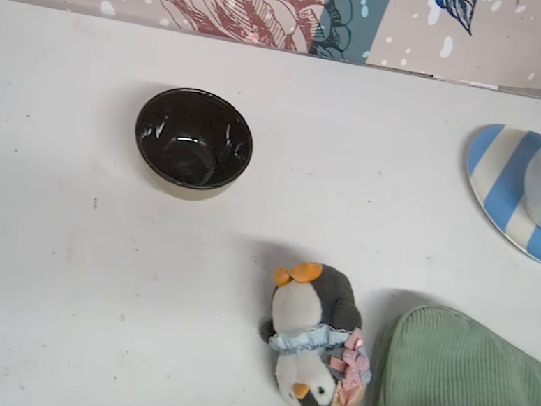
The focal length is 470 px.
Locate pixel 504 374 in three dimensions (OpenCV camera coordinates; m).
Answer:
(0.220, 0.154, 0.479)

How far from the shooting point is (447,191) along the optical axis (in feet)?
1.969

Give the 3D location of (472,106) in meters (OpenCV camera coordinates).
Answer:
(0.279, -0.127, 0.702)

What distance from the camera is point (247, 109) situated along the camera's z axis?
56.6cm

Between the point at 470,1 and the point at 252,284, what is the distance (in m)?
0.496

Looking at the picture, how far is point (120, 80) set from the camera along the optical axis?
0.526 meters

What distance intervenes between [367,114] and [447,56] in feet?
0.666

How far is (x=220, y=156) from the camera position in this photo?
48.1cm

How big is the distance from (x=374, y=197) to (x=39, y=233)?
0.362 meters

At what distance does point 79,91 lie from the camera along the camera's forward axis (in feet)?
1.641

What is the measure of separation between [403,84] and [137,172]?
401 millimetres

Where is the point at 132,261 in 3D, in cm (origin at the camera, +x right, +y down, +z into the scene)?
(-13.0, 5.0, 42.3)

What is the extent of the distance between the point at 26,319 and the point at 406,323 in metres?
0.341

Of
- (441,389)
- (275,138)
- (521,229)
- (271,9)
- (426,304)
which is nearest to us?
(441,389)

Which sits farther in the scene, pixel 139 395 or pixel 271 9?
pixel 271 9

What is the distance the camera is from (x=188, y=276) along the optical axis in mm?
435

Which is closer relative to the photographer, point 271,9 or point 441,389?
point 441,389

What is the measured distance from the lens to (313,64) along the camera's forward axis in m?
0.645

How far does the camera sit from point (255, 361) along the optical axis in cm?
41.5

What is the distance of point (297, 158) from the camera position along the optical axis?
551 mm

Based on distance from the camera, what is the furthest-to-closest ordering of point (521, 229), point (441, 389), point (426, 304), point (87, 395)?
point (521, 229)
point (426, 304)
point (441, 389)
point (87, 395)

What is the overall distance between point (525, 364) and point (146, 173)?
415 millimetres
